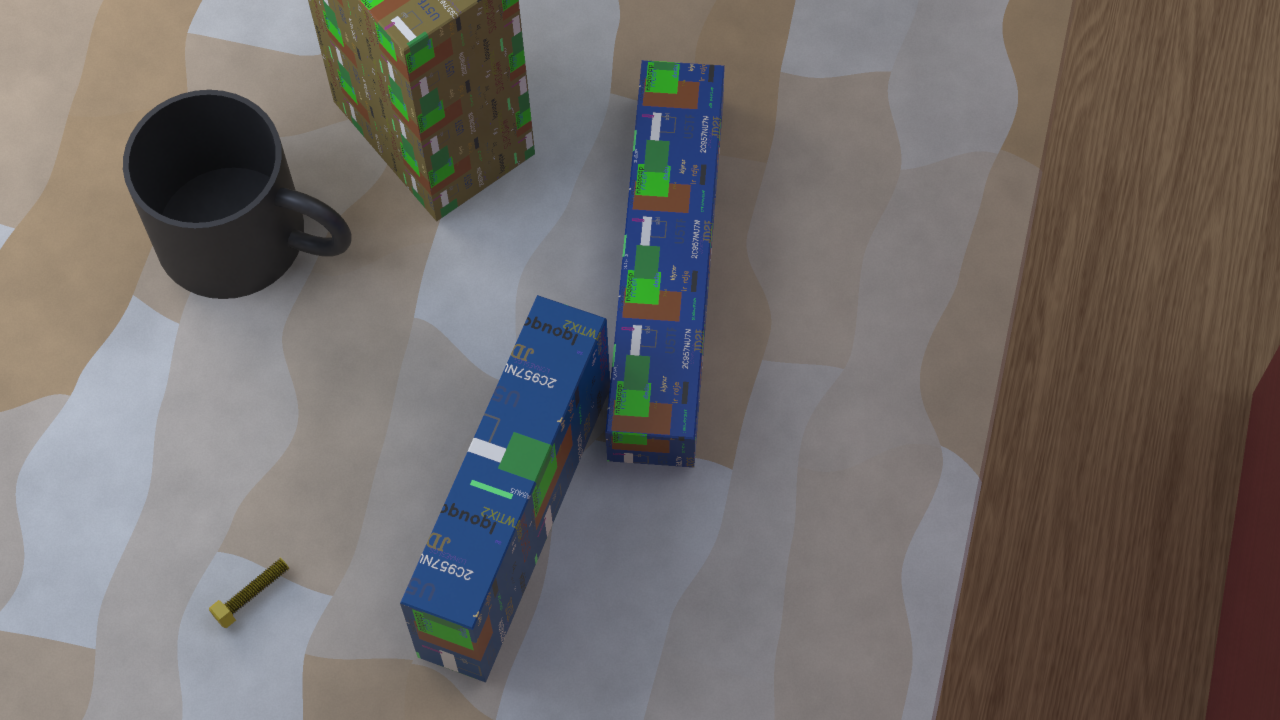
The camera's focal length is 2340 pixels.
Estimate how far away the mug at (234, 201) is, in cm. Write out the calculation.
Physical size ≈ 10.9 cm
Endpoints: (185, 93), (272, 283)
Size in pixels = √((272 - 185)² + (283 - 93)²) = 209 px
Distance = focal length × physical size / size in pixels = 2340 × 10.9 / 209 = 122.0 cm
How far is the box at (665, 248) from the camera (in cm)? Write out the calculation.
Physical size ≈ 22.1 cm
Endpoints: (648, 463), (680, 63)
Size in pixels = √((680 - 648)² + (463 - 63)²) = 401 px
Distance = focal length × physical size / size in pixels = 2340 × 22.1 / 401 = 129.0 cm
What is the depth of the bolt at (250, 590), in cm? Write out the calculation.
Physical size ≈ 4.3 cm
Endpoints: (216, 618), (285, 563)
Size in pixels = √((285 - 216)² + (618 - 563)²) = 88 px
Distance = focal length × physical size / size in pixels = 2340 × 4.3 / 88 = 114.3 cm
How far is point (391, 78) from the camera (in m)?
1.149
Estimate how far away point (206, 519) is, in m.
1.184
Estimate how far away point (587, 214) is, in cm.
125.5
